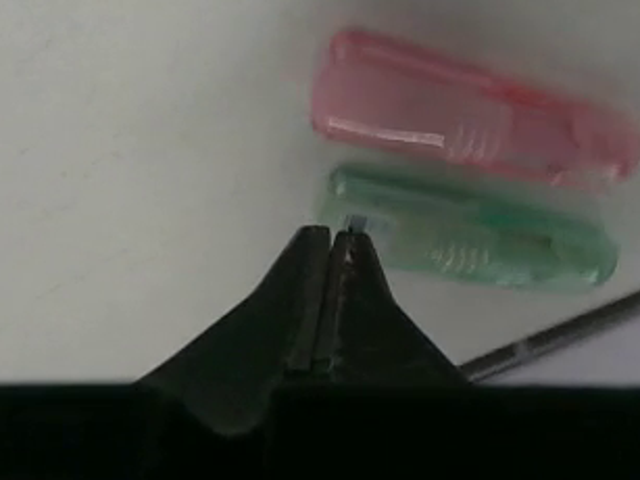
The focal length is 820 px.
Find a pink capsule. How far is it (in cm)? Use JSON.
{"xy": [390, 94], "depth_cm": 19.6}
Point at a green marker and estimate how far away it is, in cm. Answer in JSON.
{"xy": [428, 226], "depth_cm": 21.6}
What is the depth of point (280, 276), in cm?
11.7
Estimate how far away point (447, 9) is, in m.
0.195
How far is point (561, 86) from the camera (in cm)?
20.6
